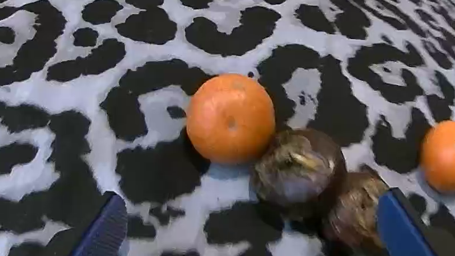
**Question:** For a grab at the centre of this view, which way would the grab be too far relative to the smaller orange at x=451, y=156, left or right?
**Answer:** left

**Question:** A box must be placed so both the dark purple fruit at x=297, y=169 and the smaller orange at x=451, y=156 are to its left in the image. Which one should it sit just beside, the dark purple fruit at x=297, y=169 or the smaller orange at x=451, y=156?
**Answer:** the smaller orange

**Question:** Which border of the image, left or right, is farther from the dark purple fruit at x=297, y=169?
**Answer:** left

